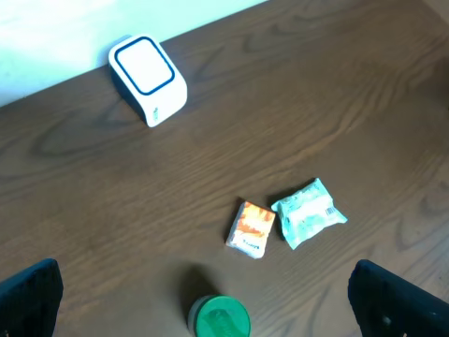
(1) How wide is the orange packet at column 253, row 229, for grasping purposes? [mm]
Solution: 58 mm.
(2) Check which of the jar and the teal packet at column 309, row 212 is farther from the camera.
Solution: The teal packet.
